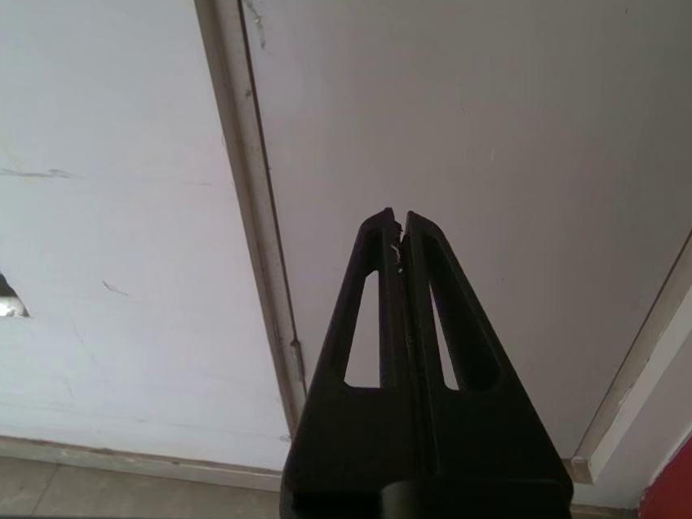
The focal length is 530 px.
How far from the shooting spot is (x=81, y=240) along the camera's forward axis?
2.363 ft

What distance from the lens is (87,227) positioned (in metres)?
0.700

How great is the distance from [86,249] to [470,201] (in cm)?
51.7

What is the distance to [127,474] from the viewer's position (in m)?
1.214

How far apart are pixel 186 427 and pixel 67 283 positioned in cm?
41.1

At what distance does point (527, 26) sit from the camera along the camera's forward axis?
1.580 feet

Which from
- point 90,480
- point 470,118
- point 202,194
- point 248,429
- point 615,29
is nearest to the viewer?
point 615,29

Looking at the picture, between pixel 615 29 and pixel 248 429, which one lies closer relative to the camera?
pixel 615 29

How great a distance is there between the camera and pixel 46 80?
554 millimetres

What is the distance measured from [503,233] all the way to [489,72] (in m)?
0.210

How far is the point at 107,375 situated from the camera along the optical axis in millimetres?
962

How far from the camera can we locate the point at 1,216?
0.709 meters

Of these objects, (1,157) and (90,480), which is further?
(90,480)

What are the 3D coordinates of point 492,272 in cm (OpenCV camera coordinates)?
(19.3, 1.7, 69.8)

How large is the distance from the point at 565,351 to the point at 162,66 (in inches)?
26.03

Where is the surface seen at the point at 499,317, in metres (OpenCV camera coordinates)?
(0.217, 0.081, 0.752)

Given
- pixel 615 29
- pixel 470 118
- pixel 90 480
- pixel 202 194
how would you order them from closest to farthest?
pixel 615 29 < pixel 470 118 < pixel 202 194 < pixel 90 480

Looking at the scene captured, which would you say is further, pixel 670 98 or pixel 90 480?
pixel 90 480

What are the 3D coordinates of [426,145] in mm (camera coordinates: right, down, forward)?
(88, -126, 581)

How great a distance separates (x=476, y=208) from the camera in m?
0.631

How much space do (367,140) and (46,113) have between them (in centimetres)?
35.6

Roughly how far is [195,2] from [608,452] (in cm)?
92.4

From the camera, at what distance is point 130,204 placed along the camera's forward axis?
2.164 ft
